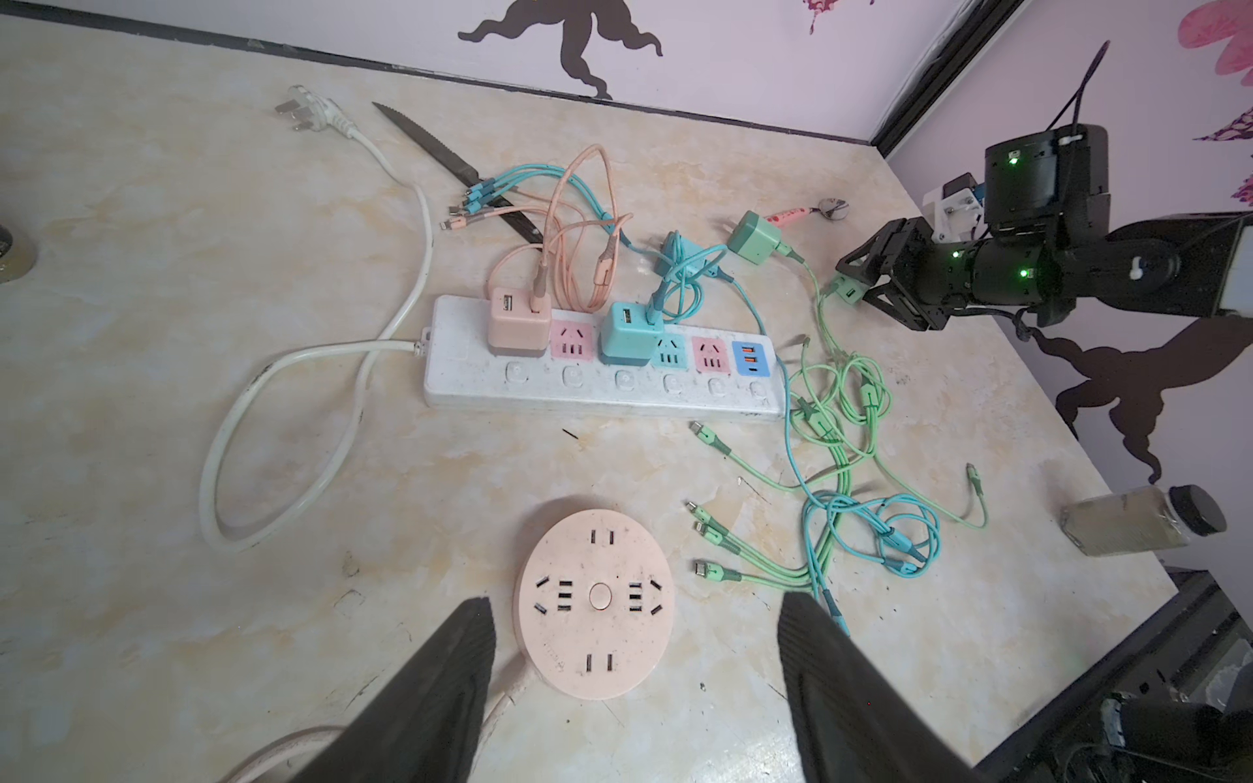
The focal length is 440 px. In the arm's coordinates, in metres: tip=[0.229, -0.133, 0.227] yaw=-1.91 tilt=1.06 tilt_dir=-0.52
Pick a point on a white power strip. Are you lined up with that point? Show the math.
White power strip: pixel (596, 396)
Spot straight below the gripper: (528, 650)
Error right in the picture ≈ 0.032 m
Error up in the picture ≈ 0.158 m
Picture right, in the arm's axes = (cos(yaw), sin(yaw)) = (cos(-1.91), sin(-1.91)) = (-0.333, -0.943)
Picture up, in the arm's axes = (-sin(yaw), cos(yaw)) = (0.943, -0.333)
Move = error right × picture right + error up × picture up = 0.032 × (-0.333, -0.943) + 0.158 × (0.943, -0.333) = (0.138, -0.083) m
New position = tip + move = (0.229, -0.133) + (0.138, -0.083) = (0.367, -0.216) m
Length of the move = √(0.138² + (-0.083)²) = 0.161 m
Lined up (within 0.02 m)? 0.161 ≥ 0.02, so no
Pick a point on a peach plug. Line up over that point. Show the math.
Peach plug: pixel (514, 324)
Spot straight below the gripper: (528, 650)
Error right in the picture ≈ -0.036 m
Error up in the picture ≈ 0.174 m
Picture right, in the arm's axes = (cos(yaw), sin(yaw)) = (cos(-1.91), sin(-1.91)) = (-0.333, -0.943)
Picture up, in the arm's axes = (-sin(yaw), cos(yaw)) = (0.943, -0.333)
Move = error right × picture right + error up × picture up = -0.036 × (-0.333, -0.943) + 0.174 × (0.943, -0.333) = (0.176, -0.024) m
New position = tip + move = (0.229, -0.133) + (0.176, -0.024) = (0.405, -0.157) m
Length of the move = √(0.176² + (-0.024)²) = 0.178 m
Already lined up (within 0.02 m)? 0.178 ≥ 0.02, so no
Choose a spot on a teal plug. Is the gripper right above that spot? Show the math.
Teal plug: pixel (625, 332)
Spot straight below the gripper: (528, 650)
Error right in the picture ≈ 0.041 m
Error up in the picture ≈ 0.185 m
Picture right, in the arm's axes = (cos(yaw), sin(yaw)) = (cos(-1.91), sin(-1.91)) = (-0.333, -0.943)
Picture up, in the arm's axes = (-sin(yaw), cos(yaw)) = (0.943, -0.333)
Move = error right × picture right + error up × picture up = 0.041 × (-0.333, -0.943) + 0.185 × (0.943, -0.333) = (0.161, -0.100) m
New position = tip + move = (0.229, -0.133) + (0.161, -0.100) = (0.390, -0.233) m
Length of the move = √(0.161² + (-0.100)²) = 0.190 m
Lined up (within 0.02 m)? 0.190 ≥ 0.02, so no
